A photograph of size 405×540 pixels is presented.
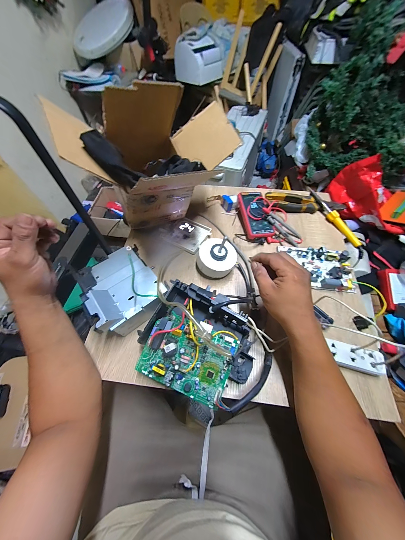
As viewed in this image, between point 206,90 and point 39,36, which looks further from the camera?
point 206,90

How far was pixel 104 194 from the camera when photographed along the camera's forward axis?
124.6cm

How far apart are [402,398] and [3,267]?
1019mm

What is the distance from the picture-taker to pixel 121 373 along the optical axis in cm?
37.0

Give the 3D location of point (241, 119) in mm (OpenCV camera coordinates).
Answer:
(258, -988, 1253)

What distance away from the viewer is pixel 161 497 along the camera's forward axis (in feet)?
1.223

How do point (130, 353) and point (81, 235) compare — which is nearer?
point (130, 353)

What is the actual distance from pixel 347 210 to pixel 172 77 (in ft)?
5.736

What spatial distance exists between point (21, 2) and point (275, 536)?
84.88 inches

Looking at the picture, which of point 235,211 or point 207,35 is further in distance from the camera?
point 207,35

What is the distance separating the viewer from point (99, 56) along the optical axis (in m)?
1.256

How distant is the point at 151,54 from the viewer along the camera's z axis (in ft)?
4.171

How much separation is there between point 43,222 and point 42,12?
66.12 inches

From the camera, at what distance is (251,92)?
54.95 inches

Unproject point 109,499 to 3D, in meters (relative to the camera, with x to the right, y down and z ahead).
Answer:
(-0.177, 0.437, 0.365)

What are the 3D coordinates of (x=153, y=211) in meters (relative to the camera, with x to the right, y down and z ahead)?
(-0.118, -0.142, 0.460)

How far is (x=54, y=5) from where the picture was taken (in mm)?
1125

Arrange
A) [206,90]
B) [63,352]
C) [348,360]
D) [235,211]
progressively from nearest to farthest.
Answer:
[63,352], [348,360], [235,211], [206,90]

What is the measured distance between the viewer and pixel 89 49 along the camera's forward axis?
1256mm

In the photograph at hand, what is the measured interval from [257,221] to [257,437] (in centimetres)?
51.0

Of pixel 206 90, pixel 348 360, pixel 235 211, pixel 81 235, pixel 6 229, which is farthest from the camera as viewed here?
pixel 206 90

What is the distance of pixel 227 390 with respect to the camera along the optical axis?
0.359 metres

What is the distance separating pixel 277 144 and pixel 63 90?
5.348 feet
